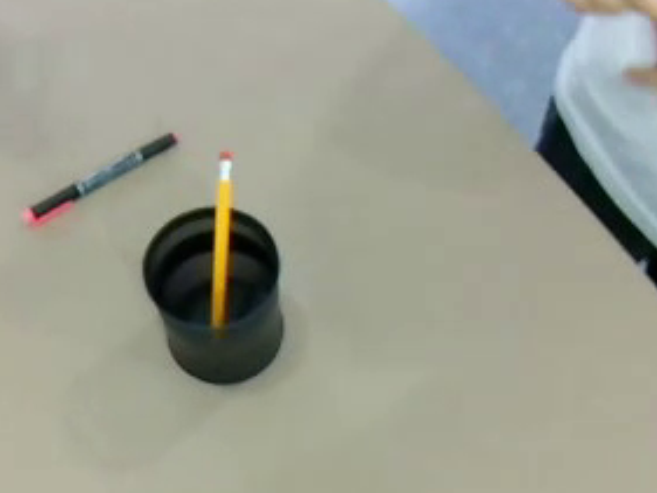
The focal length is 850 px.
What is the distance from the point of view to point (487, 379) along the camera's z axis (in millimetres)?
576

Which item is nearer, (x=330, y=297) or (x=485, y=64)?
(x=330, y=297)

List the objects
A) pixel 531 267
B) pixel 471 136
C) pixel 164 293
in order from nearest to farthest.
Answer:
pixel 164 293 → pixel 531 267 → pixel 471 136

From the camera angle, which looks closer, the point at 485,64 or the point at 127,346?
the point at 127,346

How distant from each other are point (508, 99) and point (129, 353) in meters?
1.501

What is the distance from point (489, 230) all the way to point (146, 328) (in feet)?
0.863

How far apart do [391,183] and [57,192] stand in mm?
259

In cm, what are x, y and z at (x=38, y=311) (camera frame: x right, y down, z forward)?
(-21.0, 4.6, 59.0)

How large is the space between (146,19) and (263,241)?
314 mm

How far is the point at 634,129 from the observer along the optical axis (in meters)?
0.724

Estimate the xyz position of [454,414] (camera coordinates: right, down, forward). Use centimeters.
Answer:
(8.6, 11.2, 56.3)

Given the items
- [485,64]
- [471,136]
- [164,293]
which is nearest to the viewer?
[164,293]

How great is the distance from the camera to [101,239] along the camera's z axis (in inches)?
24.40

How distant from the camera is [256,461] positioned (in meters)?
0.543

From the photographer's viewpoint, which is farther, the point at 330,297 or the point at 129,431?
the point at 330,297

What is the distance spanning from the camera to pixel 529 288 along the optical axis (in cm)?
60.9

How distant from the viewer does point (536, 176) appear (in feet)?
2.152

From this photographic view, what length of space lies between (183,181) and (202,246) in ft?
0.392

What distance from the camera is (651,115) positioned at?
700mm

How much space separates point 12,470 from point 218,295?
0.197 meters

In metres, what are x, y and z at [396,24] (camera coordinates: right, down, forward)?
(0.061, -0.194, 0.727)

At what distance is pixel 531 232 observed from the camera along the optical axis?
2.072ft

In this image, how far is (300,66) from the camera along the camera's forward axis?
2.305 feet
